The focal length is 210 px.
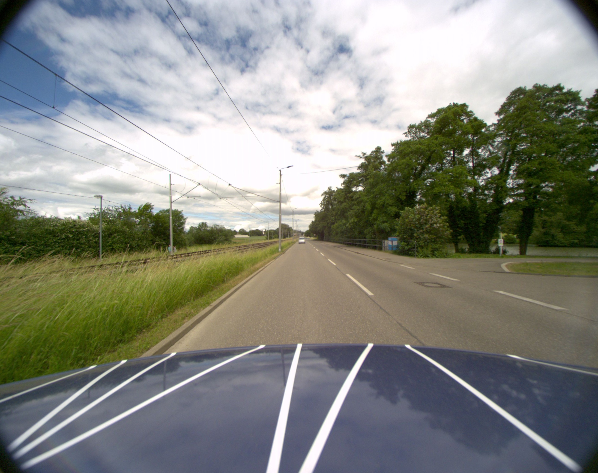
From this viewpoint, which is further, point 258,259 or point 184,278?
point 258,259

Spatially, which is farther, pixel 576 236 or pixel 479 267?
pixel 576 236

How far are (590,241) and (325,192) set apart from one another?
78404 mm

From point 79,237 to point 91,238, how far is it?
1.07 metres

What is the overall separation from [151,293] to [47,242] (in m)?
22.3

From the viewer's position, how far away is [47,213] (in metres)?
18.7

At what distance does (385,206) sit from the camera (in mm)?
22151

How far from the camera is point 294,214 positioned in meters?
54.6

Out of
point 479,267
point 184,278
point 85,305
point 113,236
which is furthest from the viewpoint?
point 113,236

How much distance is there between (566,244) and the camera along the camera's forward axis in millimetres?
62768

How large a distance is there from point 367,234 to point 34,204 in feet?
102

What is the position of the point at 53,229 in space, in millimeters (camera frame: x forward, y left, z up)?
(17603, 20706, 751)

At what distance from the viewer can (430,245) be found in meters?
15.2

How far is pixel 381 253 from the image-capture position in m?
20.0

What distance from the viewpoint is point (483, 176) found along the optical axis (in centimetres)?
2824

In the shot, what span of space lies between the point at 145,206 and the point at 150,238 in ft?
15.0

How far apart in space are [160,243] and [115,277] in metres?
30.3

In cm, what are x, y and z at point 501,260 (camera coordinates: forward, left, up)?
(1438, -1380, -145)

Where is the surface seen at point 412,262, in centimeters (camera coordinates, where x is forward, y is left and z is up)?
(1314, -701, -149)

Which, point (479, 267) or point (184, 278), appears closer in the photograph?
point (184, 278)

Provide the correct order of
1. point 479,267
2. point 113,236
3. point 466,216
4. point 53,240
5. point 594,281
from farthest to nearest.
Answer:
point 466,216 → point 113,236 → point 53,240 → point 479,267 → point 594,281

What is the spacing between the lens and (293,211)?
54.5 m

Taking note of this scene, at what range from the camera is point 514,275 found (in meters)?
9.23
